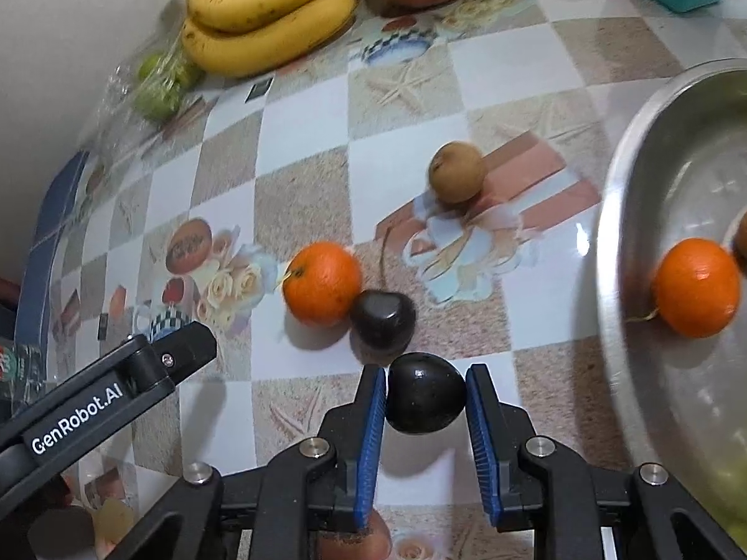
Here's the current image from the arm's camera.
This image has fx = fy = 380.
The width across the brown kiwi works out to 2.4 cm.
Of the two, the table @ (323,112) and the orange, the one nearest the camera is the orange.
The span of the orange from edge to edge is 3.2 cm.
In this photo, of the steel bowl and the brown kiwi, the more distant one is the brown kiwi.
